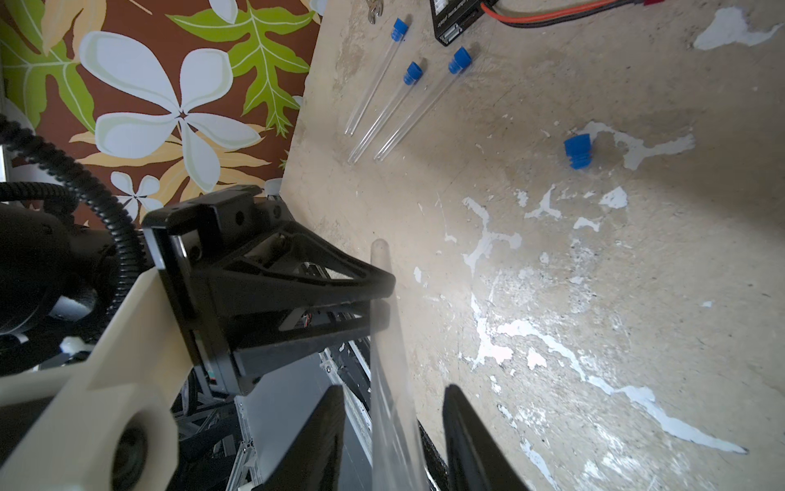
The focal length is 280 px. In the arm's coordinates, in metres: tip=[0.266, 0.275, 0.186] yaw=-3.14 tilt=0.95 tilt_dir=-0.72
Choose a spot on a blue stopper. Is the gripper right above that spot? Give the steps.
Blue stopper: pixel (460, 60)
Spot straight below the gripper: (409, 394)
Gap right in the image ~ -0.067 m (measured in the arm's xy plane; from this camera angle, the point appears right of the landing spot)
Gap up in the image ~ 0.239 m
Image right, in the arm's axes = (cos(yaw), sin(yaw)) = (cos(-3.14), sin(-3.14)) = (-1.000, -0.002)
Image up, in the arm's axes = (-sin(yaw), cos(yaw)) = (0.002, -1.000)
Move = gap right * image right + gap up * image up = -0.067 * (-1.000, -0.002) + 0.239 * (0.002, -1.000) = (0.067, -0.239) m
Goal = tip + move = (0.266, 0.275) + (0.067, -0.239) = (0.333, 0.036) m
Distance to move = sqrt(0.067**2 + (-0.239)**2) = 0.248 m
Lined up (within 0.02 m)? 0.248 >= 0.02, so no
